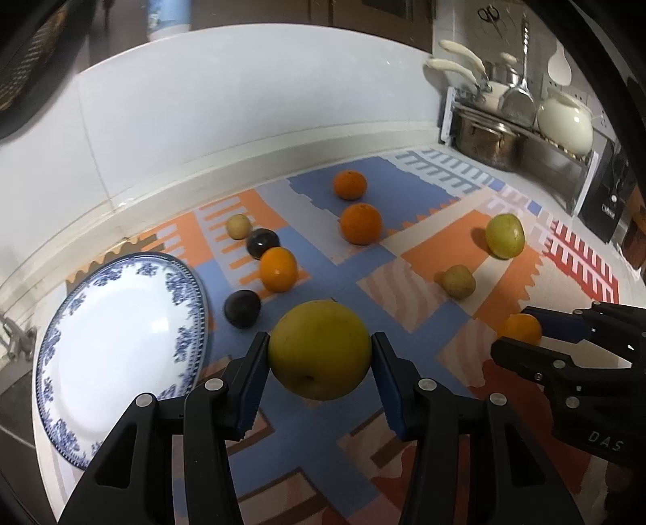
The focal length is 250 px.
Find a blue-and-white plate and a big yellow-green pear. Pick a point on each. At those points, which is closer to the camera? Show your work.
Blue-and-white plate: pixel (128, 334), depth ≈ 15.8 cm
Big yellow-green pear: pixel (319, 345), depth ≈ 9.7 cm
Comparison: 9.7 < 15.8
Answer: big yellow-green pear
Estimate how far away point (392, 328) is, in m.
0.17
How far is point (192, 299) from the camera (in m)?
0.17
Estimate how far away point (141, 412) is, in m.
0.06
